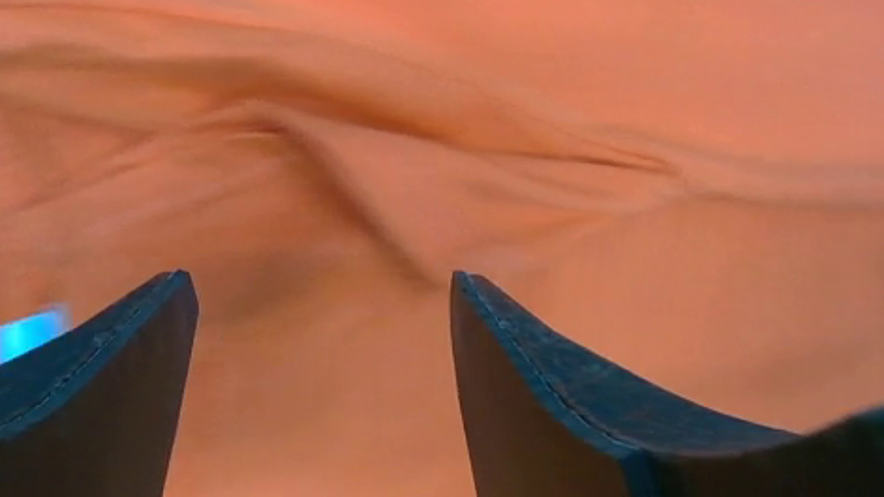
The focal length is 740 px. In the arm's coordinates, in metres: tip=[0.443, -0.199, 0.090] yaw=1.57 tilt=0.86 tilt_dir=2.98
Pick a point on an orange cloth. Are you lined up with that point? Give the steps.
Orange cloth: at (320, 104)
Going straight down, the gripper lands at: (290, 255)
Offset right in the image ≈ 0.007 m
Offset up in the image ≈ 0.041 m
Image right, in the arm's axes = (cos(yaw), sin(yaw)) = (cos(1.57), sin(1.57)) = (0.001, 1.000)
Image up, in the arm's axes = (-sin(yaw), cos(yaw)) = (-1.000, 0.001)
Move = offset right × image right + offset up × image up = 0.007 × (0.001, 1.000) + 0.041 × (-1.000, 0.001) = (-0.041, 0.007) m
Goal = tip + move = (0.443, -0.199) + (-0.041, 0.007) = (0.402, -0.192) m
Length of the move = √((-0.041)² + 0.007²) = 0.042 m
Lined up (within 0.02 m)? 0.042 ≥ 0.02, so no
